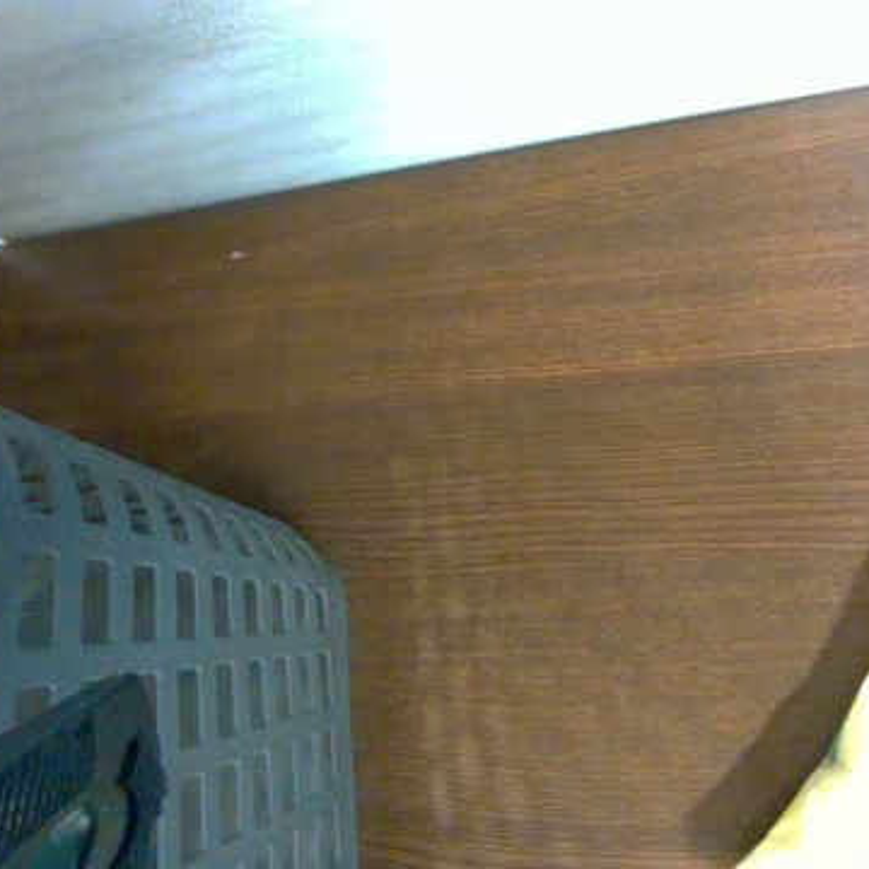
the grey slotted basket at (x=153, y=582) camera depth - 28.7 centimetres
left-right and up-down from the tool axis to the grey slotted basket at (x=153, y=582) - 14.4 centimetres to the left, then 10.3 centimetres down
